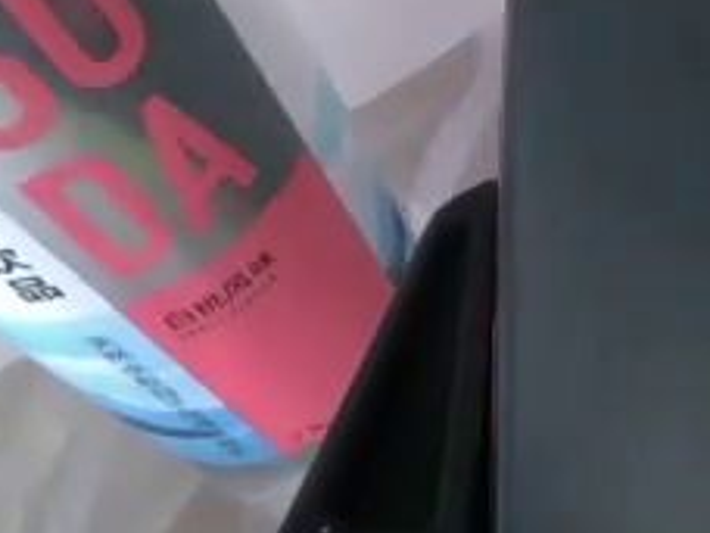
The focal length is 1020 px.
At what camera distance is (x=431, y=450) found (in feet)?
0.283

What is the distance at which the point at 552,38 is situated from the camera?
0.091m

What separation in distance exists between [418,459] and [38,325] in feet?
0.203

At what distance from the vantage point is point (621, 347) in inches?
3.03

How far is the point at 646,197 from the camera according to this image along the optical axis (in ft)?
0.270

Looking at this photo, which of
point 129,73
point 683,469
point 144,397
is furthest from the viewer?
point 144,397

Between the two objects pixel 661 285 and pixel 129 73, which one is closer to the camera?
pixel 661 285

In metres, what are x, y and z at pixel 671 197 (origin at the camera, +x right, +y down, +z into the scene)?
(0.026, -0.006, 0.082)

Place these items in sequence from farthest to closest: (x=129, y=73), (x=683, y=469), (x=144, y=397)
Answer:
(x=144, y=397)
(x=129, y=73)
(x=683, y=469)

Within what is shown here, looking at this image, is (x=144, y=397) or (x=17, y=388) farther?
(x=17, y=388)

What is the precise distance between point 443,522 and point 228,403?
7.3cm

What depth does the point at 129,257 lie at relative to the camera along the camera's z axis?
0.121 meters

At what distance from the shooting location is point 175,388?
143mm

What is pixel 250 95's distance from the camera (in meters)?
0.117

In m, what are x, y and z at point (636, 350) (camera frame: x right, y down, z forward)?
(0.022, 0.007, 0.077)

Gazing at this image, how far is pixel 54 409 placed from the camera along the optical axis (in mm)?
220

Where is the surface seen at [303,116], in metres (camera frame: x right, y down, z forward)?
(-0.006, -0.018, 0.128)

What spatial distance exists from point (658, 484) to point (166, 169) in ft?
0.214

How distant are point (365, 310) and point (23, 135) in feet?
0.192

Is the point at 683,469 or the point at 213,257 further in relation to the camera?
the point at 213,257

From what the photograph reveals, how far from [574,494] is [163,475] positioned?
150 millimetres

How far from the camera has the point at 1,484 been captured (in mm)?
215
